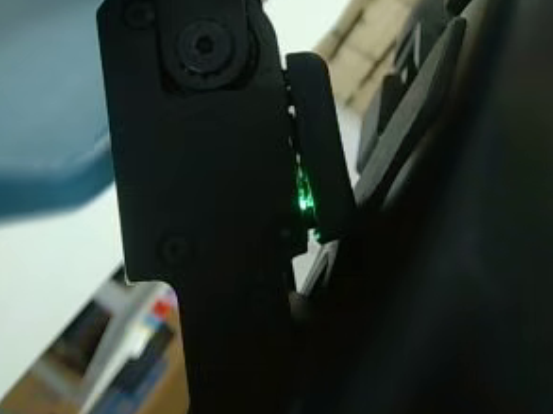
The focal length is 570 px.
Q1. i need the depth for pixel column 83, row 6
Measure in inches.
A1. Somewhere near 5.5 inches.

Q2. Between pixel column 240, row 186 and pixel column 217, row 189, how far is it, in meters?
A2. My estimate is 0.003 meters.

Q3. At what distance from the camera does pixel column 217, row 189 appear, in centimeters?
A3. It's about 8.0 centimeters away.

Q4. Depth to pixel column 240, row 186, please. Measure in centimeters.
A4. The depth is 8.0 centimeters.

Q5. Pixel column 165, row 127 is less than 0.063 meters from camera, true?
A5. no

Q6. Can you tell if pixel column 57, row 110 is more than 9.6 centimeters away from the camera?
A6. yes

